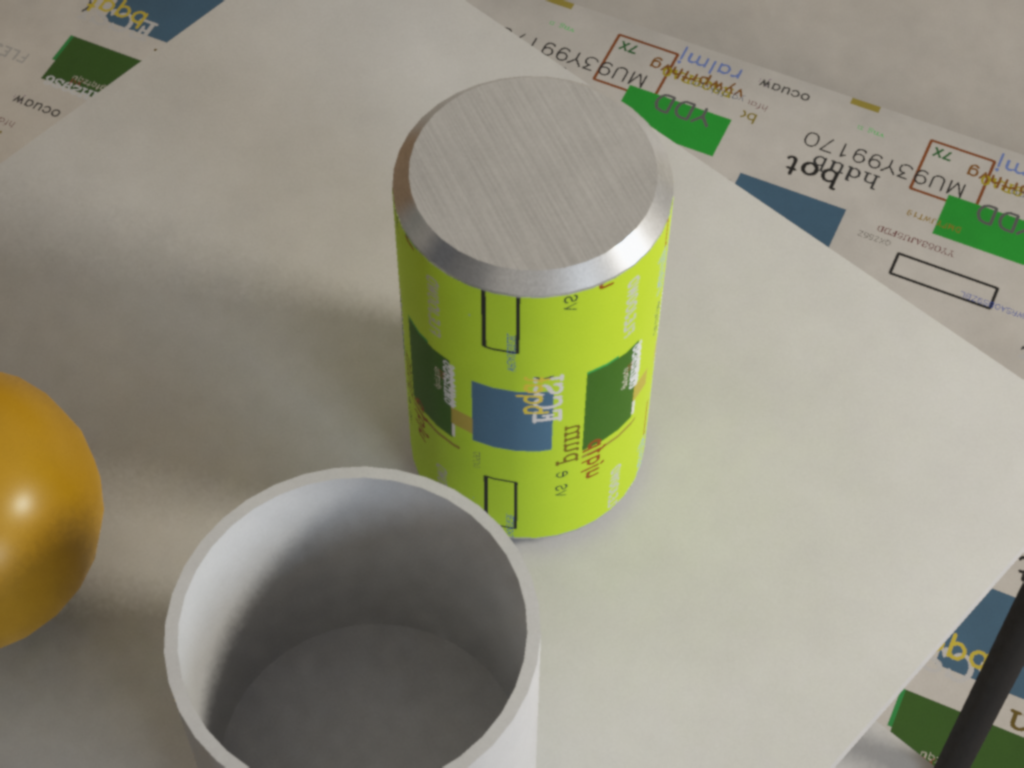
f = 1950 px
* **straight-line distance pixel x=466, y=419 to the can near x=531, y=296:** 61mm
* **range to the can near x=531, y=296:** 440mm
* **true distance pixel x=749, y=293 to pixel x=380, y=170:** 122mm
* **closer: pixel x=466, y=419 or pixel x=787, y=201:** pixel x=466, y=419
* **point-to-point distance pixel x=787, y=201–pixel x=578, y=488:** 768mm
